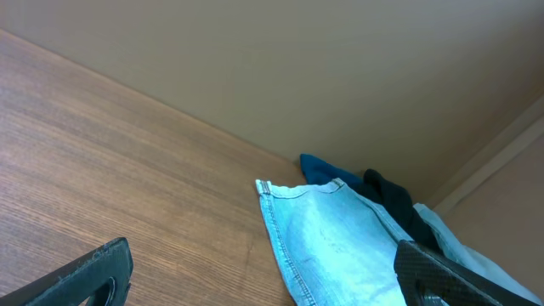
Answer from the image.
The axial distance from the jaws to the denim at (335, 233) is 26.7 centimetres.
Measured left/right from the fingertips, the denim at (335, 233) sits 10.1 centimetres to the right.
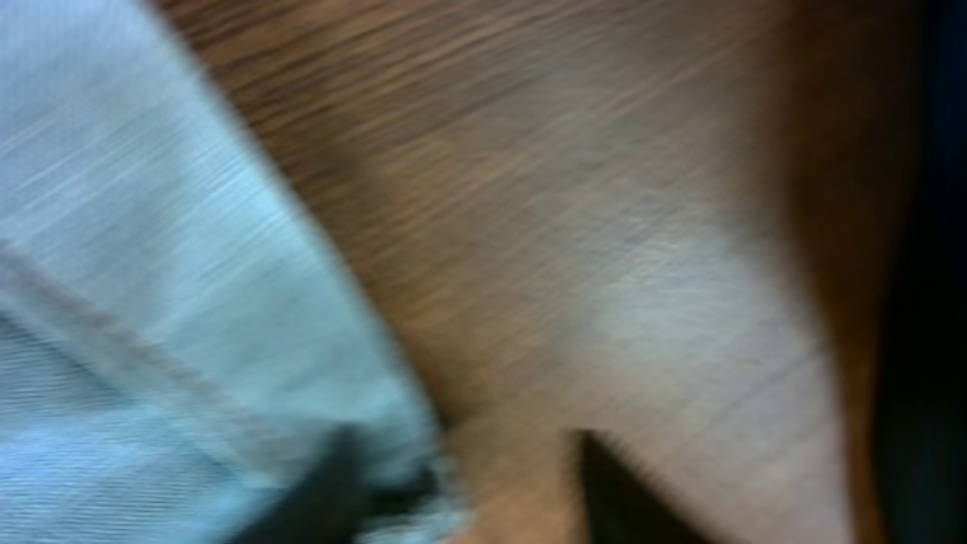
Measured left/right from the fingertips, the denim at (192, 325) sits 4.8 centimetres to the left.
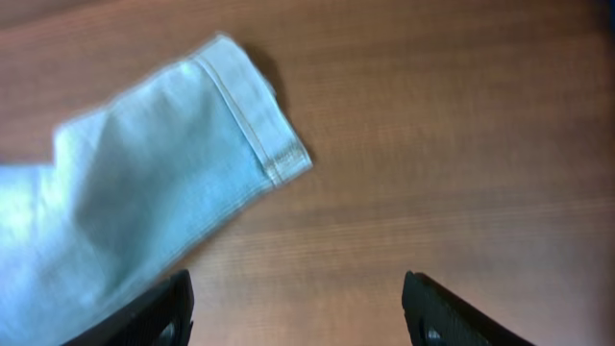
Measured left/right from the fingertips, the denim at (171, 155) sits 10.3 centimetres to the left.
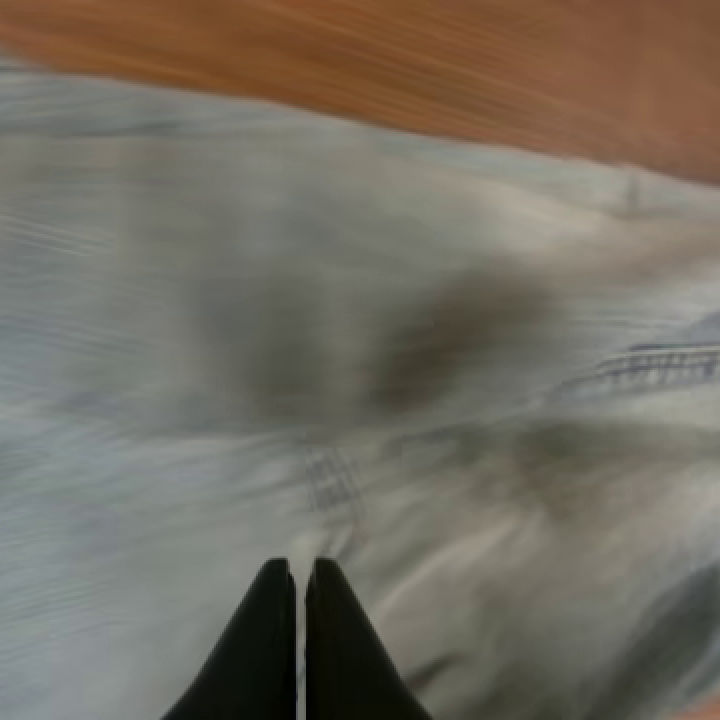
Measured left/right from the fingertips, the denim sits 4.7 centimetres to the left.
